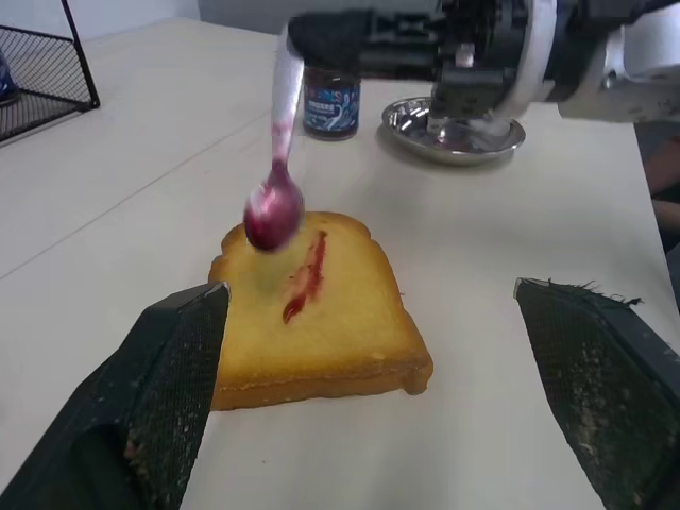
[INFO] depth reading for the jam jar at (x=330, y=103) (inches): 15.5
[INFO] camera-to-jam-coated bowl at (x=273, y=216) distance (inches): 7.8
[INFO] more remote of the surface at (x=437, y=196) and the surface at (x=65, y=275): surface at (x=437, y=196)
